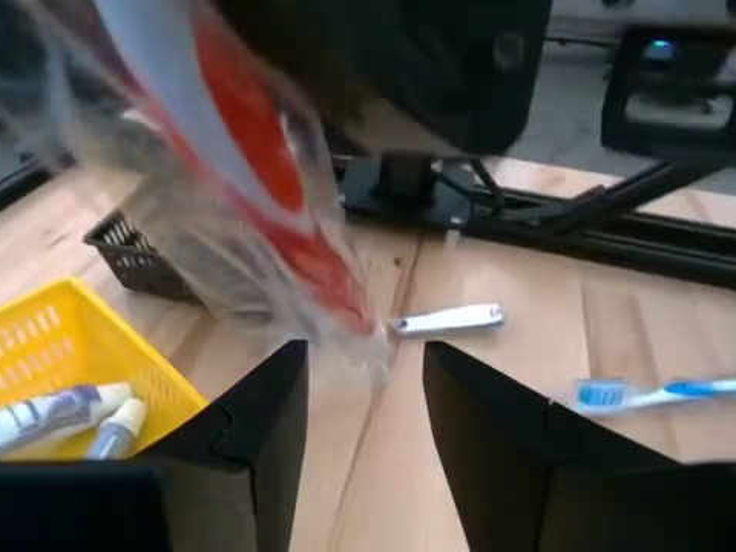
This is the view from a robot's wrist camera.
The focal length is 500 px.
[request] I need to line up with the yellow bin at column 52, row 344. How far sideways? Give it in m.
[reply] The left/right displacement of the yellow bin at column 52, row 344 relative to the tool tip is 0.183 m to the left.
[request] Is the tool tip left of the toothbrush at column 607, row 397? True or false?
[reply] true
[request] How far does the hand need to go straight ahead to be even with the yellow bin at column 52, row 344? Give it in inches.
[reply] Only counting the approach direction, the yellow bin at column 52, row 344 is forward of the fingertip plane by 7.2 in.
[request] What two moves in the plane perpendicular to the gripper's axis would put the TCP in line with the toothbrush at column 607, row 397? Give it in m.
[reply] The in-plane displacement from the gripper axis to the toothbrush at column 607, row 397 amounts to 0.163 m to the right and 0.115 m down.
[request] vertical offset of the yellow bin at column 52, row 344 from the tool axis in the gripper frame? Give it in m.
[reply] In the tool frame, the vertical correction needed to align with the yellow bin at column 52, row 344 is 0.089 m down.
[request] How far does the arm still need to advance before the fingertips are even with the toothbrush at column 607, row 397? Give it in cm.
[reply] Projected onto the approach axis, the distance from the fingertips to the toothbrush at column 607, row 397 comes to 16.4 cm.
